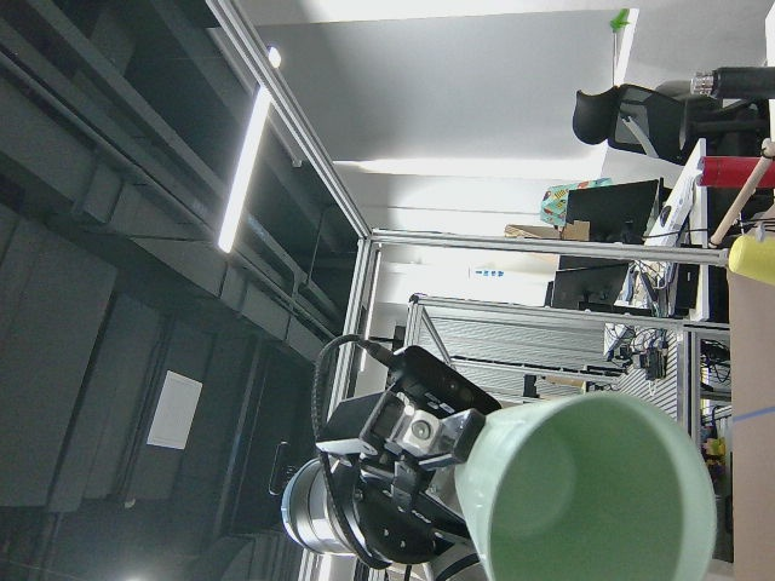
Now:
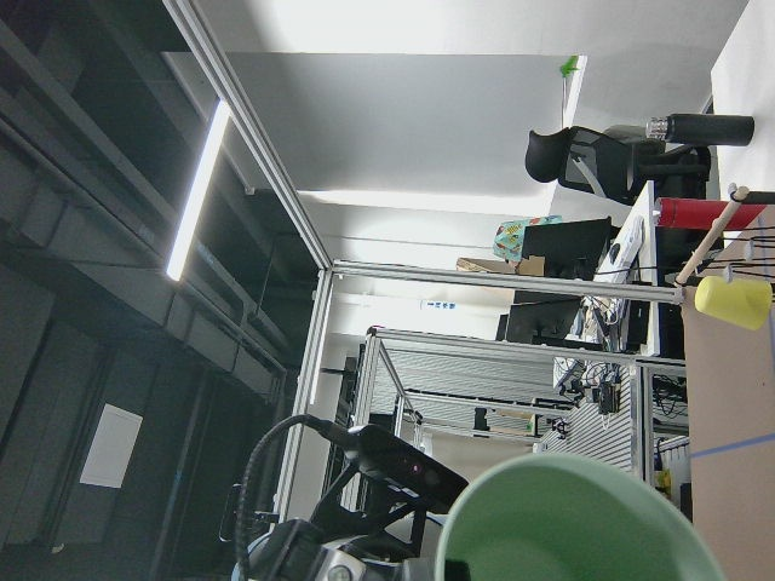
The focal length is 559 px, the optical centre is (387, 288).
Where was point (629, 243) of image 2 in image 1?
[679, 205]
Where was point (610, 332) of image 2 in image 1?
[659, 297]
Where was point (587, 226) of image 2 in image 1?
[635, 189]
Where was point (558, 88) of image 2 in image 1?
[609, 45]
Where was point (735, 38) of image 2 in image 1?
out of view
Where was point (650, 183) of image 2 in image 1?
[702, 141]
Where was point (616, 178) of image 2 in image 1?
[669, 137]
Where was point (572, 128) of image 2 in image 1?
[621, 87]
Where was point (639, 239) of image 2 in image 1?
[690, 200]
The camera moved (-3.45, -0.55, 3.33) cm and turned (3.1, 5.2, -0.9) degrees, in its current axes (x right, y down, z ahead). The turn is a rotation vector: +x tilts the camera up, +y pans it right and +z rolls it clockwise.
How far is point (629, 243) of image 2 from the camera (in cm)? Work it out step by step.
Match in image 1: (679, 205)
Lens distortion: small
With the camera's turn undone = (679, 205) rotated by (-3.1, -5.2, 0.9) degrees = (617, 242)
Shift in x = 617 - 629 = -12 px
Pixels from centre = 617 - 387 = 230 px
Depth = (focal length * move right - pixels from centre * move ahead) / shift = (559 * (-3.45) - 230 * 3.33) / (-12) = (-1928.55 - 765.9) / (-12) = -2694.45 / (-12) = 224.5 cm
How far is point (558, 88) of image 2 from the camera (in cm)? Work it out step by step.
Match in image 1: (609, 45)
Lens distortion: small
With the camera's turn undone = (609, 45) rotated by (-3.1, -5.2, 0.9) degrees = (552, 90)
Shift in x = 552 - 558 = -6 px, too small to triangulate
Estimated depth ≈ 359.7 cm
